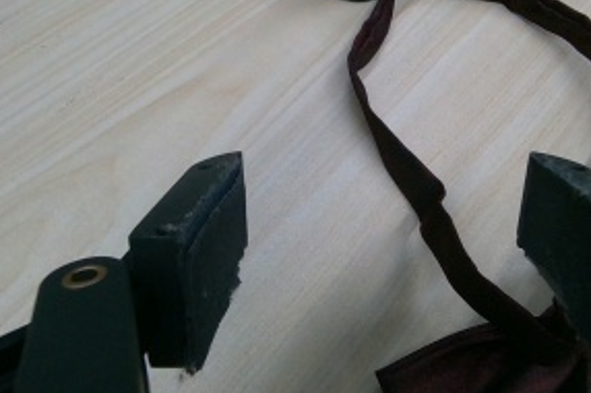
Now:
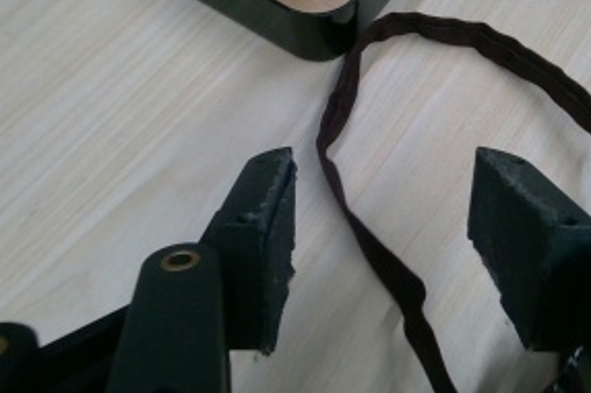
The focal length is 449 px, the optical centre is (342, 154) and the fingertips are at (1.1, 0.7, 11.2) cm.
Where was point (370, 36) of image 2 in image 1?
out of view
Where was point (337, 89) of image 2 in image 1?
[372, 18]
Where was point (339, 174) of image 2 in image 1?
[367, 94]
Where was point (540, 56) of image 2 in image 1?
[566, 6]
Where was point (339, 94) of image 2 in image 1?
[373, 23]
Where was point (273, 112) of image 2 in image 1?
[307, 39]
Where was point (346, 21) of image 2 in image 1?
out of view
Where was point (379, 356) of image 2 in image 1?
[387, 266]
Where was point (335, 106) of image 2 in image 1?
[368, 32]
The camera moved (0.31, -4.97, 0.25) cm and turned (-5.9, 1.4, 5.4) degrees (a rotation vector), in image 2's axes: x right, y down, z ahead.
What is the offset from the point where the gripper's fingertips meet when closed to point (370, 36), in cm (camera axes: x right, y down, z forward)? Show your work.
In image 1: out of view, so can't triangulate
Depth ≈ 18.9 cm
Right of the camera = (x − centre x) × depth ÷ focal length = (370 − 342) × 18.9 ÷ 449 = 1.2 cm
Down from the camera = (y − centre y) × depth ÷ focal length = (36 − 154) × 18.9 ÷ 449 = -5.0 cm
From the fingertips = (right, down, depth) − fingertips = (1.2, -5.0, 18.9) − (1.1, 0.7, 11.2) = (0.1, -5.7, 7.7) cm
Between the fingers? no
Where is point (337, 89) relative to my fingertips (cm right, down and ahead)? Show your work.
In image 1: (372, 18)
Lens distortion: small
With the camera's turn undone = (372, 18) rotated by (5.9, -1.4, -5.4) degrees = (346, -36)
Shift in y = -36 − 89 = -125 px
Pixels from centre = -36 − 154 = -190 px
Depth = (focal length × move down − pixels from centre × move ahead) ÷ shift = (449 × (-4.97) − (-190) × 0.25) ÷ (-125) = (-2231.53 − (-47.5)) ÷ (-125) = -2184.03 ÷ (-125) = 17.5 cm
Right of the camera = (x − centre x) × depth ÷ focal length = (337 − 342) × 17.5 ÷ 449 = -0.2 cm
Down from the camera = (y − centre y) × depth ÷ focal length = (89 − 154) × 17.5 ÷ 449 = -2.5 cm
From the fingertips = (right, down, depth) − fingertips = (-0.2, -2.5, 17.5) − (1.1, 0.7, 11.2) = (-1.3, -3.2, 6.3) cm
Between the fingers? no
